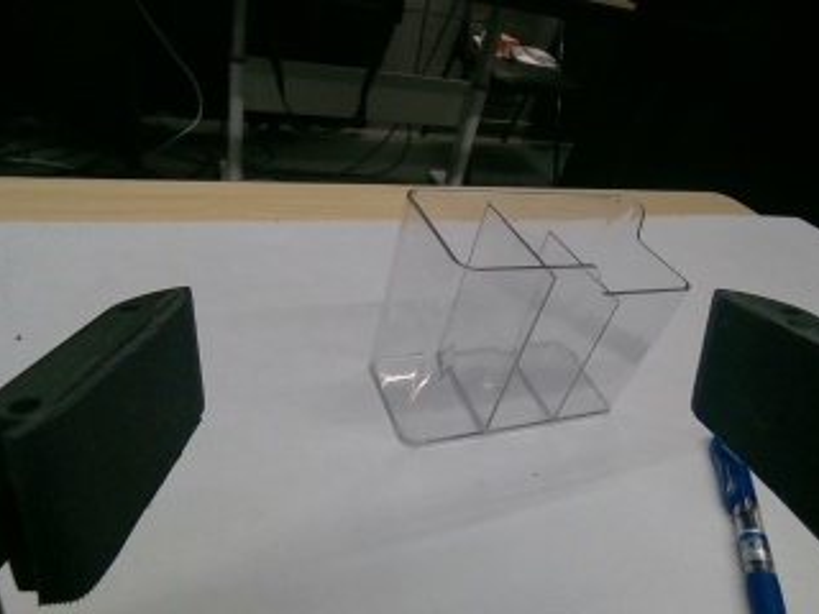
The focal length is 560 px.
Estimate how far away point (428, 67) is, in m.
2.04
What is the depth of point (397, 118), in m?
1.77
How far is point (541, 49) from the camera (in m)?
2.24
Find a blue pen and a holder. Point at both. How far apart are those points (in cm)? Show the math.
Blue pen: at (733, 477), depth ≈ 27.6 cm
Holder: at (533, 295), depth ≈ 23.0 cm
Difference in the image plane ≈ 14.2 cm
Depth difference = 27.6 − 23.0 = 4.6 cm
Distance = √(difference in the image plane² + depth difference²) = √(14.2² + 4.6²) = 14.9 cm
